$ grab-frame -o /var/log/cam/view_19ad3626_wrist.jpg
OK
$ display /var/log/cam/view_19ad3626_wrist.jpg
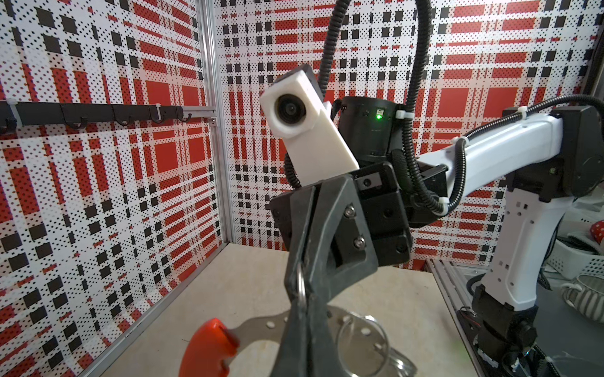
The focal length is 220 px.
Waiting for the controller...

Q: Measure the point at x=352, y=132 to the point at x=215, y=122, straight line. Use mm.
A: 657 mm.
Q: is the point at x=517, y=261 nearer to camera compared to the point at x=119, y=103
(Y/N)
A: Y.
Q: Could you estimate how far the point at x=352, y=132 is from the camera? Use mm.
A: 226 mm.
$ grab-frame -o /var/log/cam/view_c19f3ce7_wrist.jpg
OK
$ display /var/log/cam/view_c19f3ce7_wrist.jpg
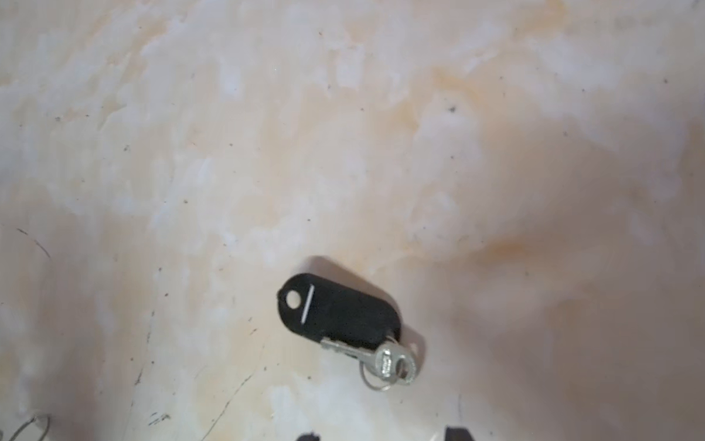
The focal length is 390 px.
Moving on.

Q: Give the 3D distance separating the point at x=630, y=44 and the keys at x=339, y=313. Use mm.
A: 122 mm.
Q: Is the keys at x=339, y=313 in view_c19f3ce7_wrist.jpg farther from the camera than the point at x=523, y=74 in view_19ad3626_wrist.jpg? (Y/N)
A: N.
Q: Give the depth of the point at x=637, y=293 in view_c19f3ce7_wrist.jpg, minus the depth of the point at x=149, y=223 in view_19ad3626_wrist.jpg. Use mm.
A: -484 mm.
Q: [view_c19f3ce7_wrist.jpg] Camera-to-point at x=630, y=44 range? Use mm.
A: 113 mm.
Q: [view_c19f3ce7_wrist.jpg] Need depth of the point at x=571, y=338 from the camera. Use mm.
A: 111 mm.
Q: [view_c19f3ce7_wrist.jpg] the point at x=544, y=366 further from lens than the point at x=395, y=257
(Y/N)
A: N.
